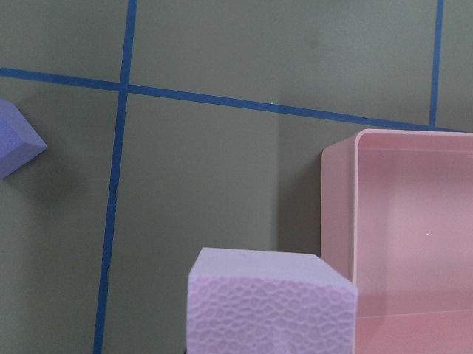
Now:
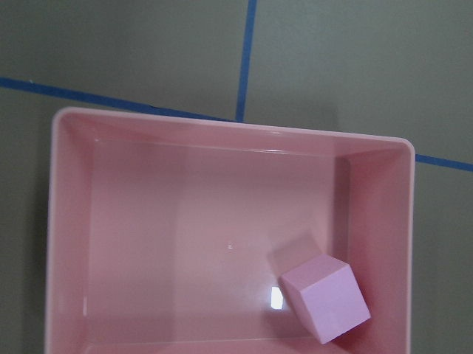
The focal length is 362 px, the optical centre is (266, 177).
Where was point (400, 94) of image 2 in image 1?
out of view
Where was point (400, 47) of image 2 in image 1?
out of view
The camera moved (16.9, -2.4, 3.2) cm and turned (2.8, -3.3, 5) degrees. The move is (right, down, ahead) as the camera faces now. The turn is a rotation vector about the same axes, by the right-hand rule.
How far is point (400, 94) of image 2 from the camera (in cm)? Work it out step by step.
In image 1: out of view, so can't triangulate
Estimated depth ~ 46.2 cm
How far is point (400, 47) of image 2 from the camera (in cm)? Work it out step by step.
In image 1: out of view, so can't triangulate
Estimated depth ~ 46.6 cm
